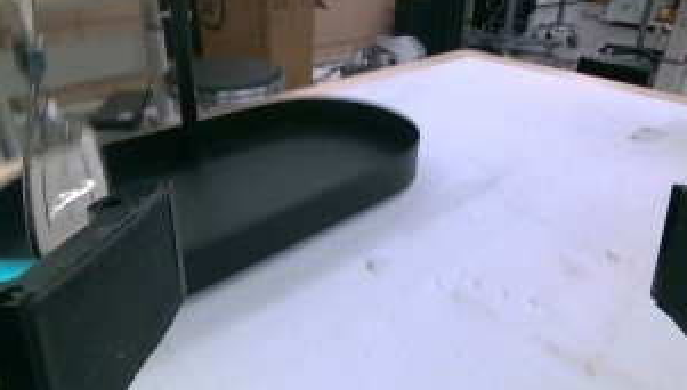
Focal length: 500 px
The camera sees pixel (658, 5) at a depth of 3656 mm.
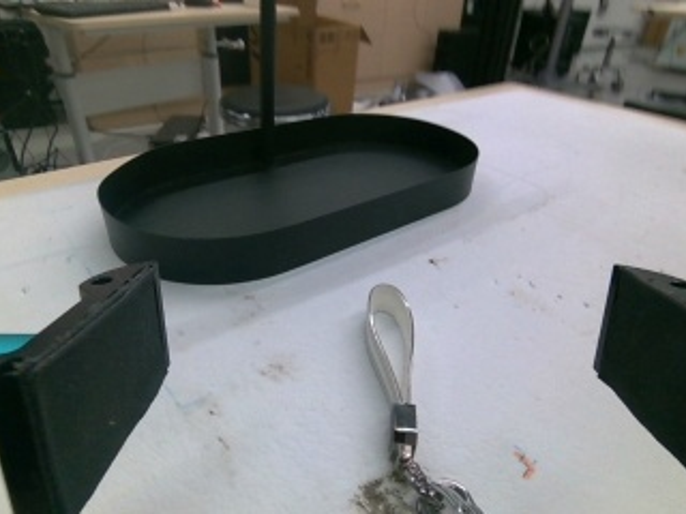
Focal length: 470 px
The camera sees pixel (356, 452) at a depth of 175 mm.
